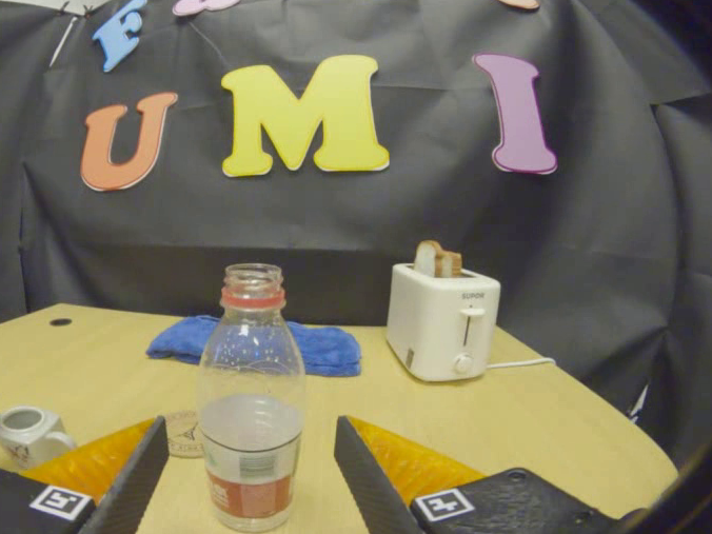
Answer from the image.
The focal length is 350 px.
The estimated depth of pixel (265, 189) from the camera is 67.3 cm.
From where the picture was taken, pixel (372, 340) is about 64.7 cm away.
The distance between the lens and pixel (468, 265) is 65.6 cm.
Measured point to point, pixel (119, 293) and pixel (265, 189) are 51.8 cm apart.
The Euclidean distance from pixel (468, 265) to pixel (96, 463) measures 66.7 cm.
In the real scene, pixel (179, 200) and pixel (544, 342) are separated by 89.6 cm, point to point.
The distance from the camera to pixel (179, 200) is 69.1 cm.
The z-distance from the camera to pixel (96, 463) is 7.0 cm.
